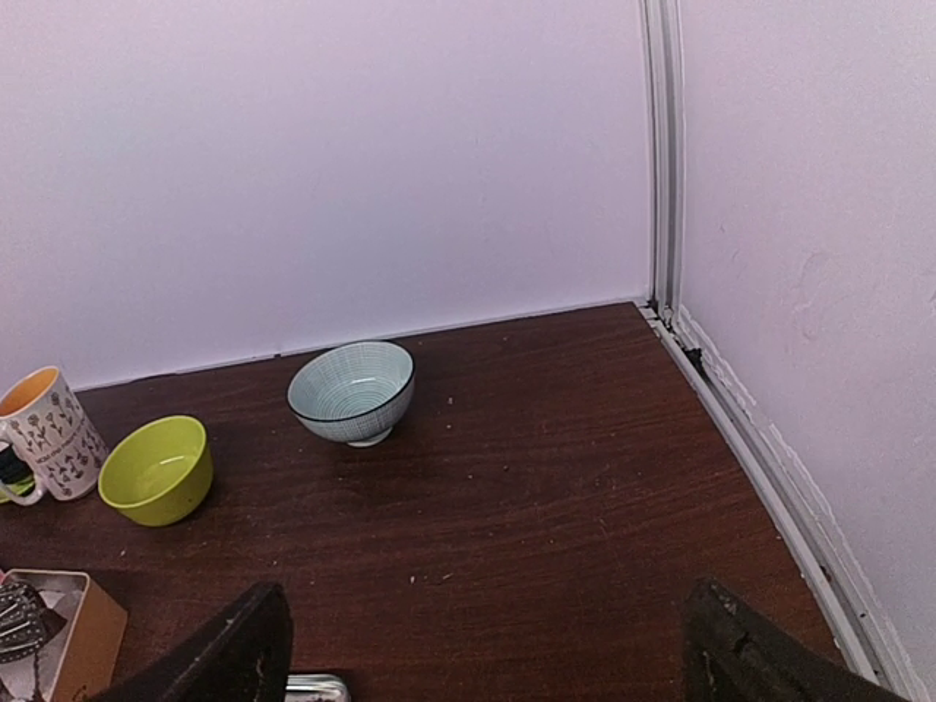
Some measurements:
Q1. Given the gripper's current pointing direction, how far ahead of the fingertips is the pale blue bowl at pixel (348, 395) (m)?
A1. 0.325 m

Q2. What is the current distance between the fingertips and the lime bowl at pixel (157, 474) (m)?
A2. 0.429 m

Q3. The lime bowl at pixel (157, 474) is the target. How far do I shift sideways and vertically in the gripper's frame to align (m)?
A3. Left: 0.302 m; down: 0.179 m

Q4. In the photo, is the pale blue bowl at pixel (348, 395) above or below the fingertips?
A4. Above

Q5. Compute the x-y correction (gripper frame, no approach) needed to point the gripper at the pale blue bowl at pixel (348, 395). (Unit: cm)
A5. Left: 11.8 cm; down: 13.0 cm

